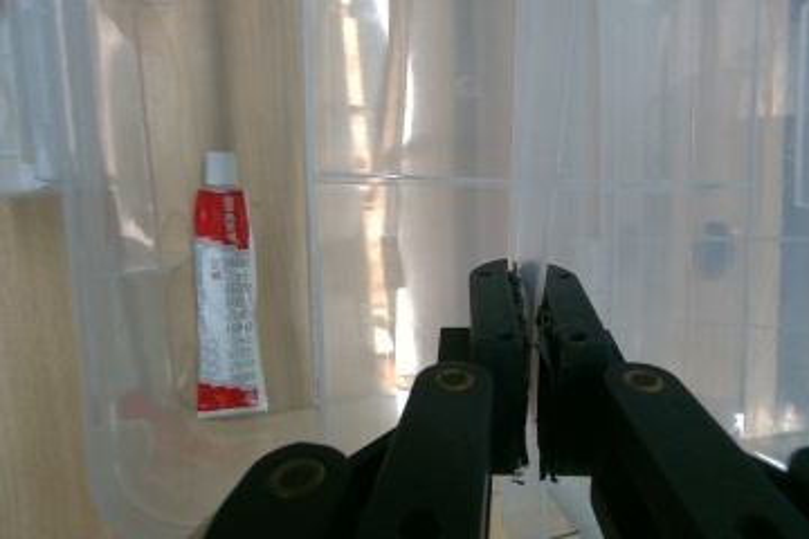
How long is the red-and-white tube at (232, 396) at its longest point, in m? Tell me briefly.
around 0.133 metres
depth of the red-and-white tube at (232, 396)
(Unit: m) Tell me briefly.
0.252 metres.
